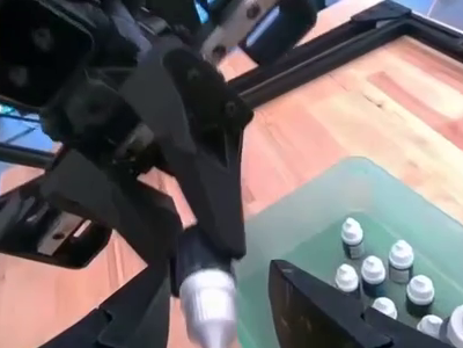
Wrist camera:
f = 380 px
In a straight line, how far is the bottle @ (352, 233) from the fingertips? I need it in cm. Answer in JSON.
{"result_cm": 26.2}
